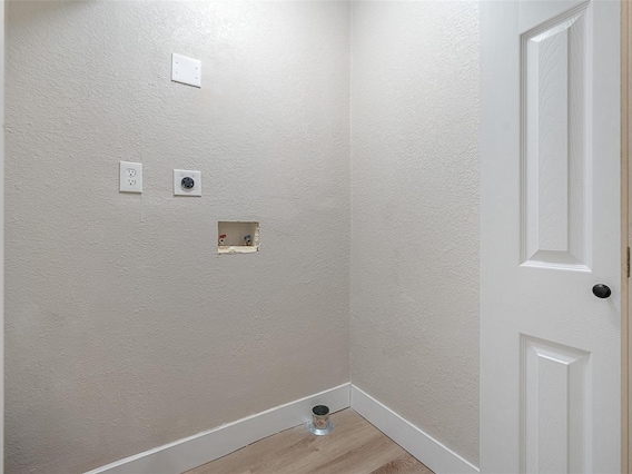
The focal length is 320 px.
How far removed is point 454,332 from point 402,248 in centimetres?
43

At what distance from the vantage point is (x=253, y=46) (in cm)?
154

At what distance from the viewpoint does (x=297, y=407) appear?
5.51 ft

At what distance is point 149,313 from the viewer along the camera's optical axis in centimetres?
132

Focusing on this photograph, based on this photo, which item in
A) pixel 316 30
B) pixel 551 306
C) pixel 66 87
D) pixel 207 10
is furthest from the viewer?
pixel 316 30

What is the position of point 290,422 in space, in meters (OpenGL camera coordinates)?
(-0.13, -0.96, -1.66)

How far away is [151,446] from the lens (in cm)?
134

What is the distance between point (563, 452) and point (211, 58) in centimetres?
195

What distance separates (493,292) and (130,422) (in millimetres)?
1492

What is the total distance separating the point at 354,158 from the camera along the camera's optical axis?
1.81 m

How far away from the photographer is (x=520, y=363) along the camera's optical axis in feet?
3.48

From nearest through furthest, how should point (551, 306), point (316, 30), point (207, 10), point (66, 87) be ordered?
point (551, 306), point (66, 87), point (207, 10), point (316, 30)

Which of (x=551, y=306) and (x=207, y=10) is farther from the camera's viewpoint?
(x=207, y=10)

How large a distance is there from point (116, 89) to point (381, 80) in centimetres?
119

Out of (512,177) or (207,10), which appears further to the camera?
(207,10)

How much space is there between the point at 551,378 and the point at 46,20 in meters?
2.07

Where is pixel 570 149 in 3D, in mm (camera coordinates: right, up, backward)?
(746, 256, -937)

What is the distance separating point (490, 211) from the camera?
1.14 meters

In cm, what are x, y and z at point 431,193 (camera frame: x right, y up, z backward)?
(50, 19, -138)

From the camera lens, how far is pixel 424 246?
55.6 inches

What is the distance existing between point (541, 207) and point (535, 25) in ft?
1.88

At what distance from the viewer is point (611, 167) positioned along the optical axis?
86 cm

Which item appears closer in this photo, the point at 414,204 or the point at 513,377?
the point at 513,377
